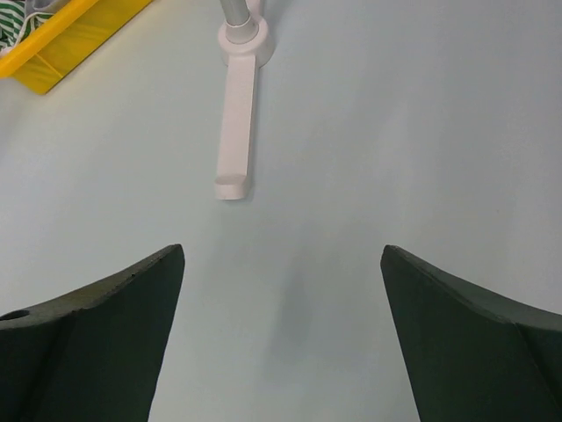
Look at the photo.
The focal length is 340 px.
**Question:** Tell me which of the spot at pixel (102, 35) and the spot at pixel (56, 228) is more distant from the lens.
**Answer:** the spot at pixel (102, 35)

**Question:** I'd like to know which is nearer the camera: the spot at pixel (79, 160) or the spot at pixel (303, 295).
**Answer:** the spot at pixel (303, 295)

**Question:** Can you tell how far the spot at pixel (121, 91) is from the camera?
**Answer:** about 15.6 inches

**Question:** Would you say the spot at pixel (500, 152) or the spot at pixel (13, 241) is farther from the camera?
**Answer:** the spot at pixel (13, 241)

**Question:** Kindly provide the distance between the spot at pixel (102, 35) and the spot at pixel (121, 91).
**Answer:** about 3.4 inches

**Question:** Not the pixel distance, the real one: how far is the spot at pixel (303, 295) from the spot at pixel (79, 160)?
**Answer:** about 11.3 inches

